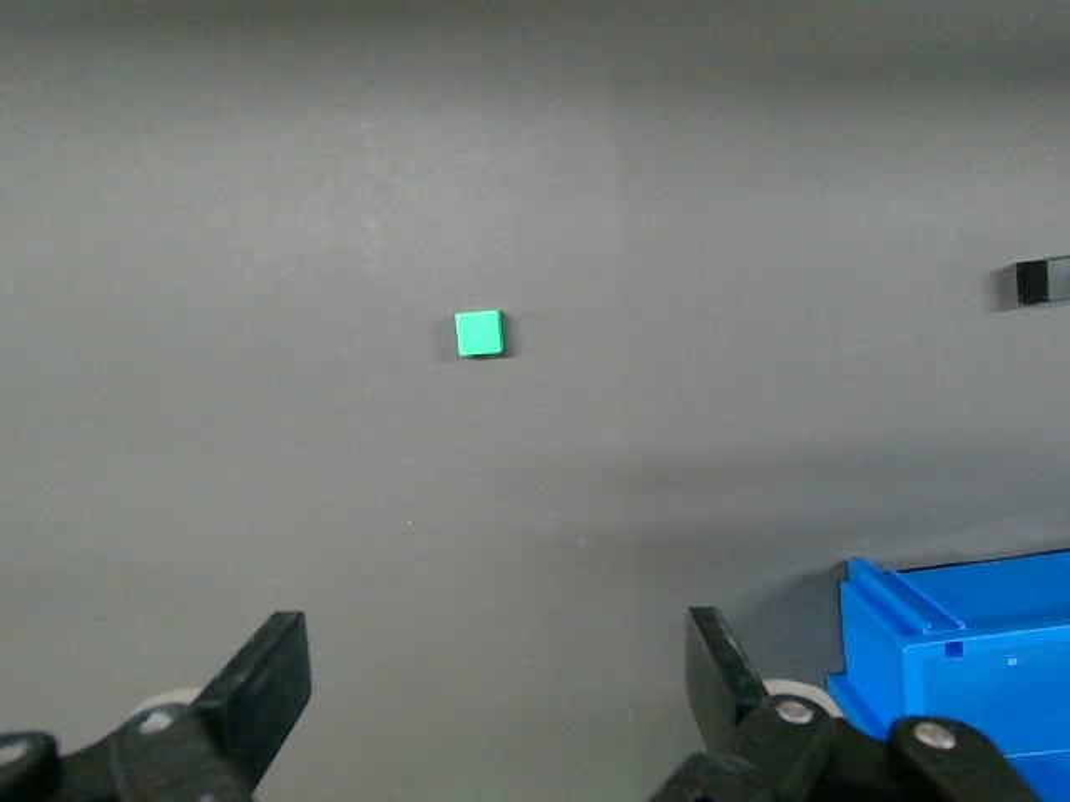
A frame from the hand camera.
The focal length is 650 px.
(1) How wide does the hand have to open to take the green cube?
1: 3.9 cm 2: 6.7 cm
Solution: 1
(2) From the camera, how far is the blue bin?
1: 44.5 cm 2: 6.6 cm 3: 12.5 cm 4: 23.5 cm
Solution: 1
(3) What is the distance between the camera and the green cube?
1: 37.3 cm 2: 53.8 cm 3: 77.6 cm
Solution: 2
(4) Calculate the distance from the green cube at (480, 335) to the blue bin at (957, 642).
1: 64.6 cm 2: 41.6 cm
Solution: 2
